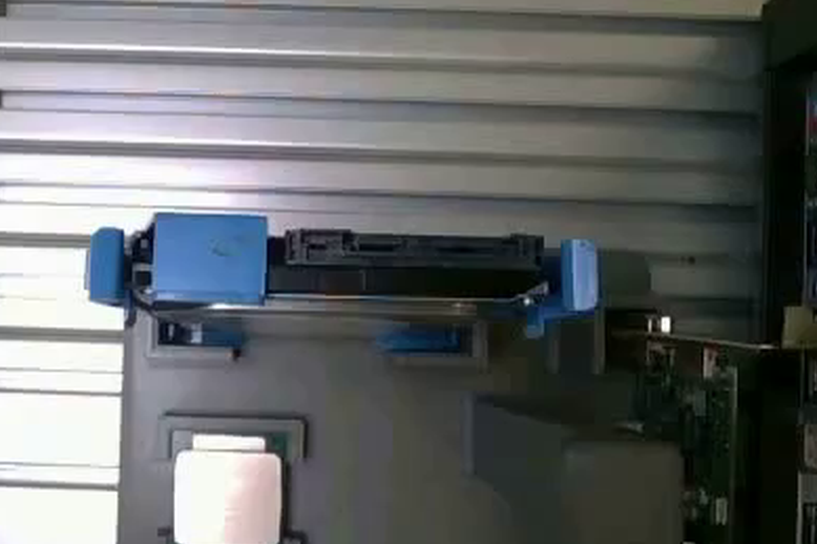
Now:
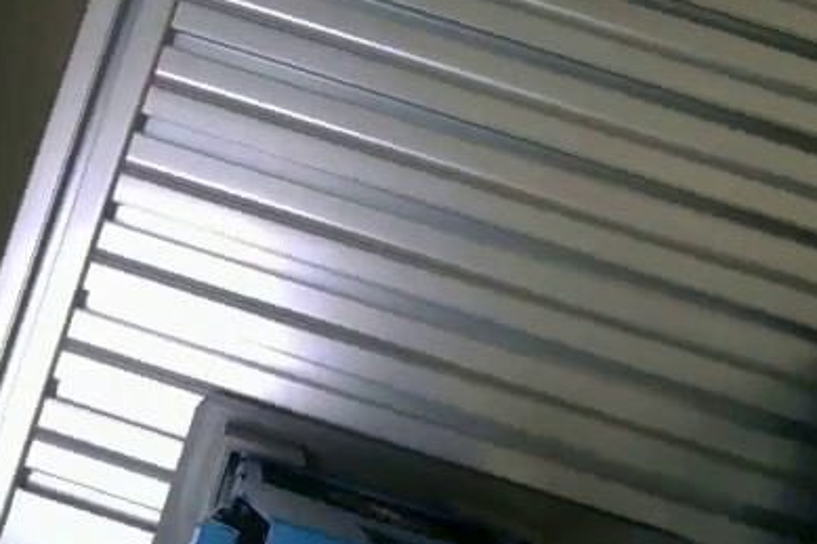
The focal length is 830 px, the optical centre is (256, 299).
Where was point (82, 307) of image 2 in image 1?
out of view
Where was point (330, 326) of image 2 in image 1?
[234, 149]
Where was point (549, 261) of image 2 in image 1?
[426, 26]
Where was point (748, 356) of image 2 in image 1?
[644, 61]
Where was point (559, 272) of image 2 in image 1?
[439, 33]
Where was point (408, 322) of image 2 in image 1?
[307, 122]
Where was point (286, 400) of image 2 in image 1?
hidden
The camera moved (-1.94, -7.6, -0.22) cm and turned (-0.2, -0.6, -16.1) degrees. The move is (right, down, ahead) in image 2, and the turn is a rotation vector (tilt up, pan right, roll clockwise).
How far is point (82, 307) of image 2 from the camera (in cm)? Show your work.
In image 1: out of view, so can't triangulate
Depth ≈ 35.7 cm
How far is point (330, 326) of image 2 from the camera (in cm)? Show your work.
In image 1: (234, 149)
Lens distortion: small
With the camera's turn undone = (234, 149) rotated by (0.2, 0.6, 16.1) degrees = (285, 147)
Shift in y = 147 - 326 = -179 px
Pixels from centre = 147 - 299 = -152 px
Depth = (focal length · move down - pixels from centre · move ahead) / shift = (830 · (-7.6) - (-152) · (-0.22)) / (-179) = (-6308 - 33.44) / (-179) = -6341.44 / (-179) = 35.4 cm
